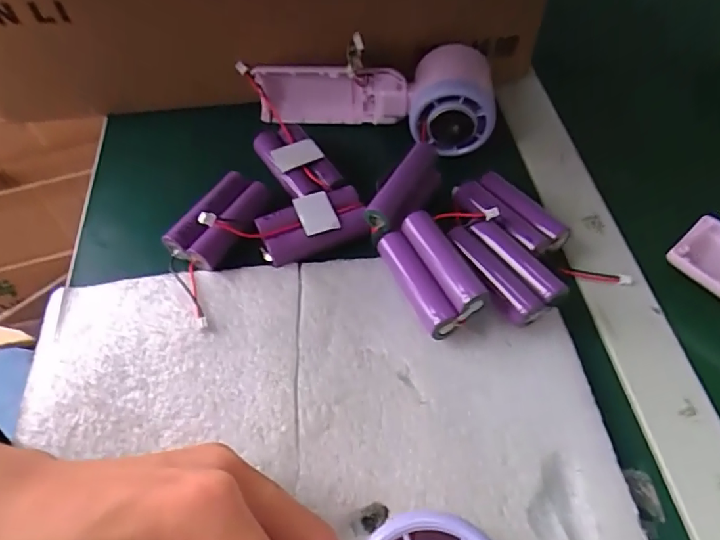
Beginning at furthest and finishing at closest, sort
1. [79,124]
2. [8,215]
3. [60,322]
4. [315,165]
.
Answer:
[79,124]
[8,215]
[315,165]
[60,322]

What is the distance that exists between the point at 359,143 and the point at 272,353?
19.2 centimetres

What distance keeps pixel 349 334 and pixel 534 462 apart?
0.353 ft

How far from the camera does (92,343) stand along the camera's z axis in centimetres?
26.8

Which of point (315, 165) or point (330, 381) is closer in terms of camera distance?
point (330, 381)

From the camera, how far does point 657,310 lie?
0.29 metres

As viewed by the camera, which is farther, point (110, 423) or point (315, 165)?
point (315, 165)

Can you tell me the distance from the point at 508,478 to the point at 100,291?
0.780 feet

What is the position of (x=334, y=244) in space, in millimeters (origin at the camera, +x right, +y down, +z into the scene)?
(-15, -15, 300)

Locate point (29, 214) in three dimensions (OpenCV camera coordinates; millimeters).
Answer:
(-397, -67, 610)

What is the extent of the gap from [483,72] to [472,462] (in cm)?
23.3

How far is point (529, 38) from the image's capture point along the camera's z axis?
1.265ft

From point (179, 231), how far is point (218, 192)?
35 mm

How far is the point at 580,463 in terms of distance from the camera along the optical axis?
0.23m

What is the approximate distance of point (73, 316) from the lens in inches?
11.08

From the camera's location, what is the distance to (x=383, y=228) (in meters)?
0.29

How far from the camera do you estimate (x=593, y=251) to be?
314 mm

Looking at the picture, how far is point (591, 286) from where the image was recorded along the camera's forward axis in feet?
0.98

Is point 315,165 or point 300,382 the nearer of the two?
point 300,382

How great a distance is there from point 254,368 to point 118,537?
10.6cm

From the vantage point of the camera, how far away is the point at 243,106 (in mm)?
384

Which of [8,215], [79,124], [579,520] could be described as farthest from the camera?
[79,124]

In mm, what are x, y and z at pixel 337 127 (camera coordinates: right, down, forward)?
(-17, -106, 378)
